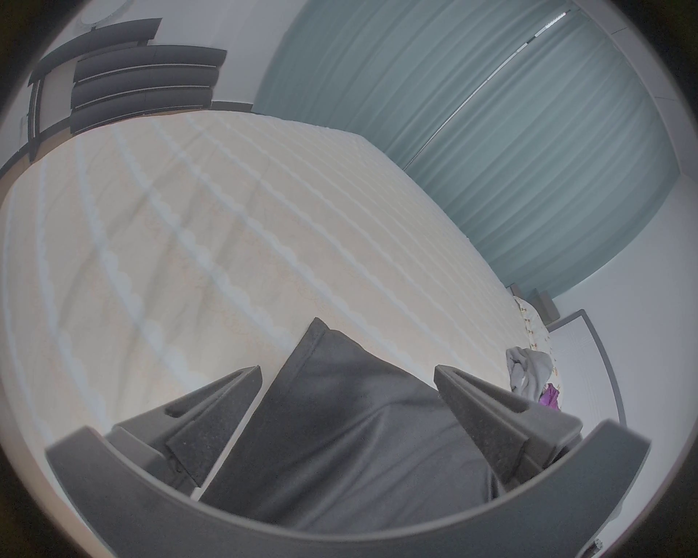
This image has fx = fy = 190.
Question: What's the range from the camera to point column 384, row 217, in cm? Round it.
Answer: 42 cm, roughly.

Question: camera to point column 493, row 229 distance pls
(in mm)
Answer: Approximately 1149 mm.

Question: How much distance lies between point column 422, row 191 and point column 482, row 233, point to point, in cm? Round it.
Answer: About 65 cm, straight-line.

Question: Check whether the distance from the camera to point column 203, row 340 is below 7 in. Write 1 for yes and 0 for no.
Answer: 1

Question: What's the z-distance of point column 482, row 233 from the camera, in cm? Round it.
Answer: I'd estimate 120 cm.

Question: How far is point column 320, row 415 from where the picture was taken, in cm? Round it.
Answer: About 14 cm from the camera.

